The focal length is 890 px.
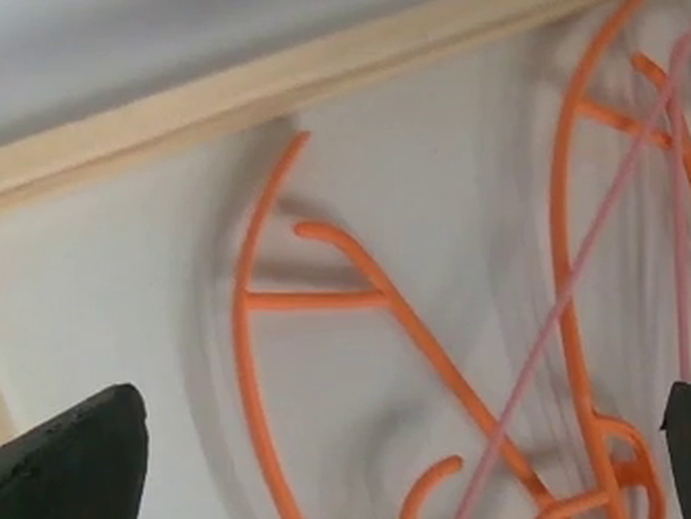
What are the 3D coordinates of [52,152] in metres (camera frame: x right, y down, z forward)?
(-0.104, -0.038, 0.330)

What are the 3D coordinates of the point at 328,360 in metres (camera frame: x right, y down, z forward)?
(-0.006, 0.040, 0.354)

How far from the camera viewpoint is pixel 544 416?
369 mm

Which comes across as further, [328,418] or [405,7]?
[405,7]

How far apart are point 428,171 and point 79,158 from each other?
0.449 ft

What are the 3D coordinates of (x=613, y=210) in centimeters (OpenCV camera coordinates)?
(11.9, -2.2, 38.7)

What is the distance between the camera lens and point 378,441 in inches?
13.91

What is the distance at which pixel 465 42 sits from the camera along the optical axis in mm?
376

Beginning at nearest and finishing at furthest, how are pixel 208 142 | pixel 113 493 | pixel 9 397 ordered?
pixel 113 493
pixel 9 397
pixel 208 142

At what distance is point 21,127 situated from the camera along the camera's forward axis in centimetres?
34.7

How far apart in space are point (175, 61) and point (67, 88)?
1.66 inches

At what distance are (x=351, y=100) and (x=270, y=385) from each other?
4.73 inches

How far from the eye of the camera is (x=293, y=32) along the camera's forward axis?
37.3cm

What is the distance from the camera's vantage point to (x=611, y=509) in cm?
36.2

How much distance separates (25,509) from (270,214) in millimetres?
257

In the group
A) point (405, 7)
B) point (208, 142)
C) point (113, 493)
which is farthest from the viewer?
point (405, 7)

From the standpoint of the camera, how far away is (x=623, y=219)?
1.273 feet

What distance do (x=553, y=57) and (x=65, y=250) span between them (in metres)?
0.219

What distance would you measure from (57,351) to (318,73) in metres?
0.143

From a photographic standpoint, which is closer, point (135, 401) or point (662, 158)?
point (135, 401)

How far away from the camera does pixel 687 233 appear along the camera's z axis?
0.393 meters

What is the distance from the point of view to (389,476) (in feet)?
1.155

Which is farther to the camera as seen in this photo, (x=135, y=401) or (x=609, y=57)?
(x=609, y=57)
